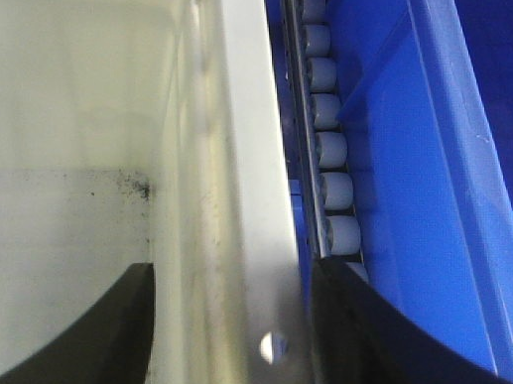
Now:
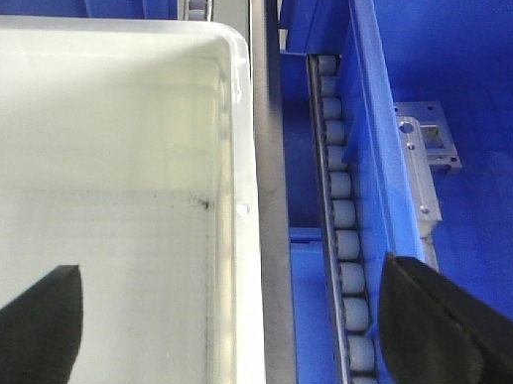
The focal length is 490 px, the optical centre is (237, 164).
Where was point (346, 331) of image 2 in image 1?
hidden
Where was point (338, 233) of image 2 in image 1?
[332, 220]
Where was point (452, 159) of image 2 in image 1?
hidden
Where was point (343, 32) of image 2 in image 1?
out of view
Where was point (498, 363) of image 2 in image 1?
on the gripper
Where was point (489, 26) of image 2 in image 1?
out of view
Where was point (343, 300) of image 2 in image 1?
hidden
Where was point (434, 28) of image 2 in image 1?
out of view
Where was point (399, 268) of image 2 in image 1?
on the gripper
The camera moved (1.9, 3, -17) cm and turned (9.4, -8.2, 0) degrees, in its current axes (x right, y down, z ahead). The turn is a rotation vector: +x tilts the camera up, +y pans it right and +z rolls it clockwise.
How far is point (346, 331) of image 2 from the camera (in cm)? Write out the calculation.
Match in image 1: hidden, so can't triangulate
Estimated depth ≈ 48.0 cm
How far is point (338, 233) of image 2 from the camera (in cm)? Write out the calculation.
Match in image 1: (332, 220)
Lens distortion: small
With the camera's turn undone = (332, 220) rotated by (-9.4, 8.2, 0) degrees = (412, 308)
Disparity in y = 308 − 233 = 75 px
Pixels from centre = 308 − 164 = 144 px
Depth = (focal length × move down − pixels from centre × move ahead) / disparity = (490 × 3 − 144 × (-17)) / 75 = (1470 − (-2448)) / 75 = 3918 / 75 = 52.2 cm
